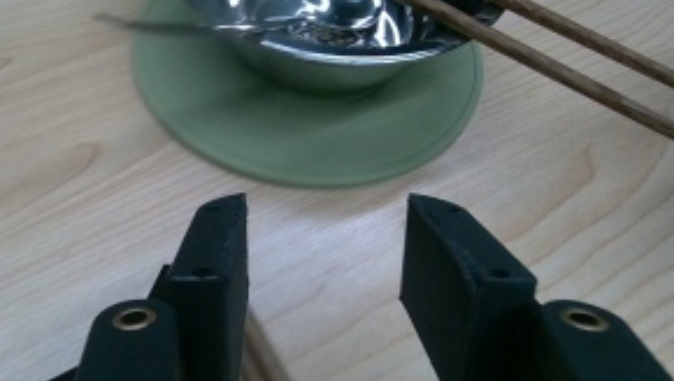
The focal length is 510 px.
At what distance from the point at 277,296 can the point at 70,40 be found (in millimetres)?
154

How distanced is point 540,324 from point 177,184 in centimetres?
14.7

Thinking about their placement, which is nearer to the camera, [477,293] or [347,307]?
[477,293]

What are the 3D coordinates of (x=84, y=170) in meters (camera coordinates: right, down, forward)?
(-0.097, -0.008, 0.185)

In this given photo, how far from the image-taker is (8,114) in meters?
0.193

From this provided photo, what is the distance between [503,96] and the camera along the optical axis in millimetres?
243

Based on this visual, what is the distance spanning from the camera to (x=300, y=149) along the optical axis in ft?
0.663

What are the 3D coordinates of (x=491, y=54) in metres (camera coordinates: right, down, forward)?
(0.074, -0.066, 0.258)

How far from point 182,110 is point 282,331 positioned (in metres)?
0.100

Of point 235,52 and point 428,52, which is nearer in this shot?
point 428,52

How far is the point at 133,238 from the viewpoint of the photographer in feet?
0.570

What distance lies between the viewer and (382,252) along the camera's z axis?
0.617ft

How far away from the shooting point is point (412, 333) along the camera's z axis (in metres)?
0.173

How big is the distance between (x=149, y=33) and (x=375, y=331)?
0.163 meters

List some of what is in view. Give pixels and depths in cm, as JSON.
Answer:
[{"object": "thin metal utensil", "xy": [168, 26], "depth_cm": 22.3}, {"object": "mat", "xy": [307, 140], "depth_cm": 20.5}]

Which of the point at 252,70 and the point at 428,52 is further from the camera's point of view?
the point at 252,70

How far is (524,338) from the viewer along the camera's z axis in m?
0.079

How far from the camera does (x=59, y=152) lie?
0.616ft
